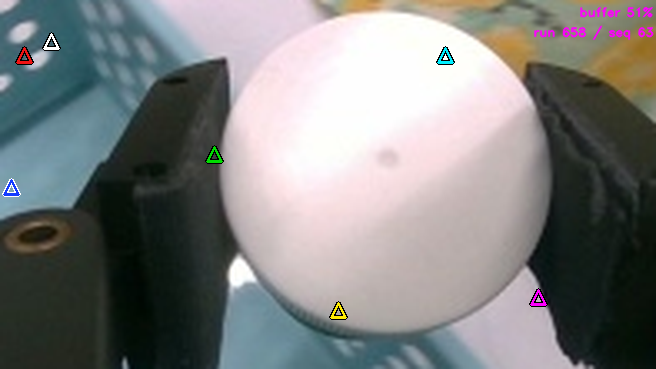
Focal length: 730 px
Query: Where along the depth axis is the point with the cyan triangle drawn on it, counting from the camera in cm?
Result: 8.5cm
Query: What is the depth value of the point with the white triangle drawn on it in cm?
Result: 23.3cm
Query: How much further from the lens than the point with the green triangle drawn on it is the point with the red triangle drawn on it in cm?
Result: 14.4cm
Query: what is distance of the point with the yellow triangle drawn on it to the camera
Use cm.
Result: 8.0cm
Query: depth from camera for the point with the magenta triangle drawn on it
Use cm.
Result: 24.8cm
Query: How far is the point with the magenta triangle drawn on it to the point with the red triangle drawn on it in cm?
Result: 18.8cm
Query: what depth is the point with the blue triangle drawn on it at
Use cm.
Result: 24.2cm
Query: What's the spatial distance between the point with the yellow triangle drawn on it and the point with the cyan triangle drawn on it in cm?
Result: 3.2cm
